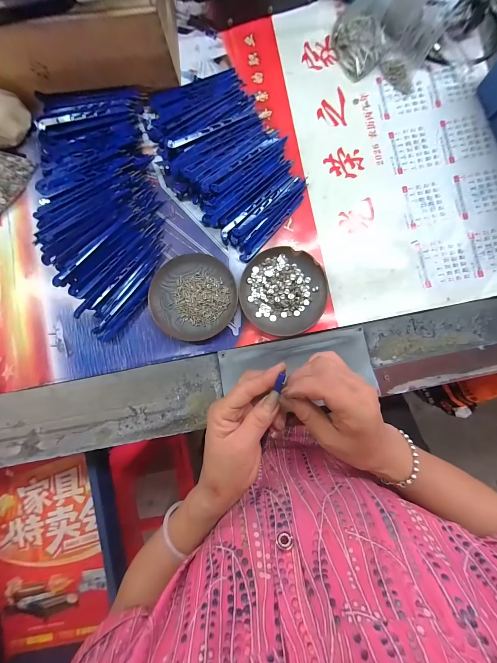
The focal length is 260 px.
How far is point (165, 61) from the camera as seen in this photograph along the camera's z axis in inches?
13.23

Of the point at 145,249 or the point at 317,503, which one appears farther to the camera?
the point at 145,249

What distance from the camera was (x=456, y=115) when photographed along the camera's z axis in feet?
1.195

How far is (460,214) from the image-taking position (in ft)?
1.176

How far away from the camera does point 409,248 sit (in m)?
0.359

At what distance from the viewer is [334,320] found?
0.355 metres

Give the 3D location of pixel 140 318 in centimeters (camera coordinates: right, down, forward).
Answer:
(-15.2, -1.8, 37.1)

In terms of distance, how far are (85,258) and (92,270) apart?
0.66 inches

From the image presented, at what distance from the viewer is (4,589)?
1.705 ft

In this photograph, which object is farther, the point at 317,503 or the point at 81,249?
the point at 81,249

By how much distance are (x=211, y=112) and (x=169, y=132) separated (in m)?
0.063

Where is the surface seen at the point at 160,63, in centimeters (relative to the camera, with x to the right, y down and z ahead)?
(-11.3, -34.6, 33.9)

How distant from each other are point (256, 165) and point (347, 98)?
170 mm

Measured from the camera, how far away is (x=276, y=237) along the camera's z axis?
0.367 m

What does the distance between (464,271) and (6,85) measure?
66.8 centimetres

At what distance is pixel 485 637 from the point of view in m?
0.158

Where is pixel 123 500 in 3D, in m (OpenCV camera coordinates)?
(-0.270, 0.367, 0.569)

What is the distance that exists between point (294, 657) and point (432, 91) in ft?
2.043

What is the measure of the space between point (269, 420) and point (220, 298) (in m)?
0.177

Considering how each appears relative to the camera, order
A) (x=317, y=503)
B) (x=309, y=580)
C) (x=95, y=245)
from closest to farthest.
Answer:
(x=309, y=580), (x=317, y=503), (x=95, y=245)

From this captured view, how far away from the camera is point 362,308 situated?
1.163 feet

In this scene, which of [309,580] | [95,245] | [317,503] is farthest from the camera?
[95,245]
